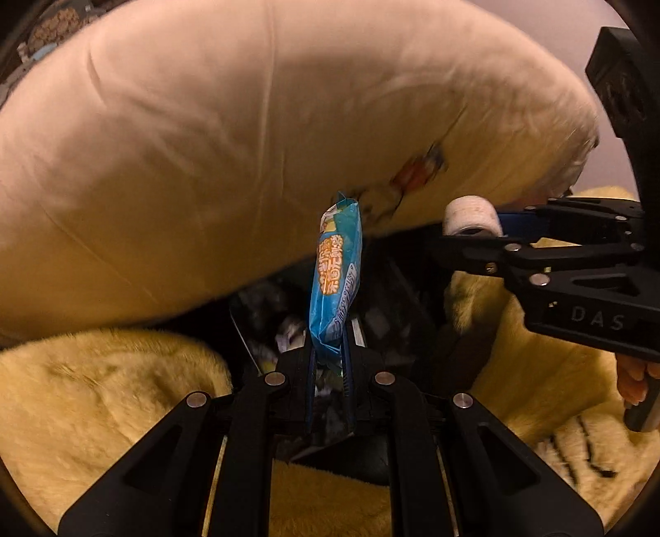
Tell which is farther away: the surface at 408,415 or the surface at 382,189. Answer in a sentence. As for the surface at 408,415 and the surface at 382,189, the farther away is the surface at 382,189.
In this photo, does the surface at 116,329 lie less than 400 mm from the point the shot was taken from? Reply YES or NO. YES
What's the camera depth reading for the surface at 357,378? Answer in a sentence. The camera is separated from the surface at 357,378 by 79 mm.
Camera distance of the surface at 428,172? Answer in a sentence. The camera sees the surface at 428,172 at a depth of 191 mm.
